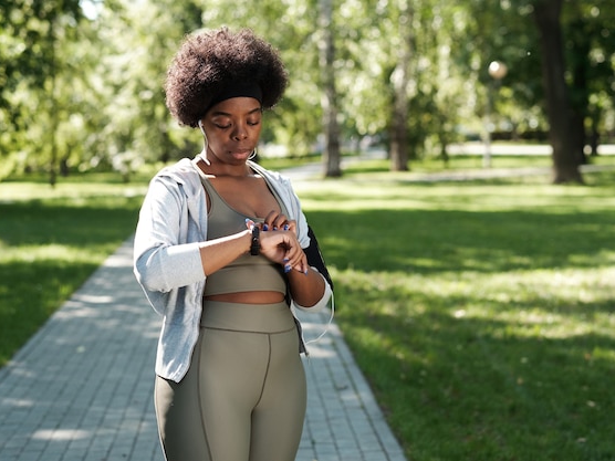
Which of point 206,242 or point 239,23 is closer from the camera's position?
point 206,242

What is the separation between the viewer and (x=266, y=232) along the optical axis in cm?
281

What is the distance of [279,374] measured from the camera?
2.99 meters

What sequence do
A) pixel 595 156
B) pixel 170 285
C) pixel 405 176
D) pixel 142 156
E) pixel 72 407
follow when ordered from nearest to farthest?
pixel 170 285 → pixel 72 407 → pixel 142 156 → pixel 405 176 → pixel 595 156

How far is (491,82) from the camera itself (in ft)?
128

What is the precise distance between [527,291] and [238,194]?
8944 mm

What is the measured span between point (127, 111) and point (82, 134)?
313 cm

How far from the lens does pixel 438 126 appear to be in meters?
42.9

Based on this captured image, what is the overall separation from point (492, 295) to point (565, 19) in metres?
22.9

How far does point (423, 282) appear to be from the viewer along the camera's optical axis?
12.5m

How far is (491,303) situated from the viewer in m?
10.8

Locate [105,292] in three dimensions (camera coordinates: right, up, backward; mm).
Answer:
(-2386, -732, -12256)

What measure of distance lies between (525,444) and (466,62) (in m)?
32.3

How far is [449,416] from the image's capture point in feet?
21.6

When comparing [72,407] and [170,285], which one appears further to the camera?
[72,407]

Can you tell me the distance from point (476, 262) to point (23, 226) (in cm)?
1058

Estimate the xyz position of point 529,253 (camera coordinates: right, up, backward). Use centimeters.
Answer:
(324, -34, -1520)

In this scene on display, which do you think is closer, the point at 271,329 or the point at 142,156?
the point at 271,329

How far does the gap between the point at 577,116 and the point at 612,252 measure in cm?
2469

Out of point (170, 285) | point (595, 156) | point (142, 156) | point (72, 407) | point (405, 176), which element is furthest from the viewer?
point (595, 156)

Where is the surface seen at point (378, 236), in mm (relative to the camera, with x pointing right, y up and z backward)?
(1250, -97, -18197)

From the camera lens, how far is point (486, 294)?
37.5ft

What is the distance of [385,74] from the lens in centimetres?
4303
